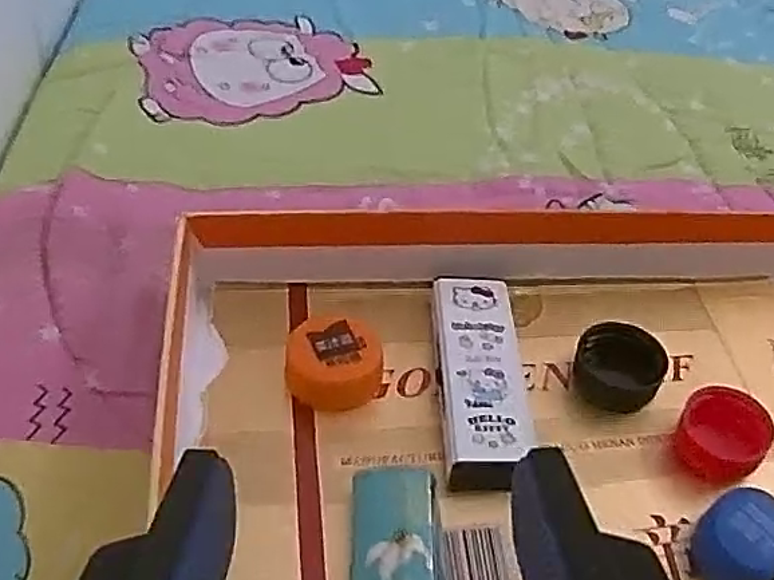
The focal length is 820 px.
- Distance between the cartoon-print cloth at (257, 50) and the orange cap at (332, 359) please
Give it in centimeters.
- I get 22.0 cm.
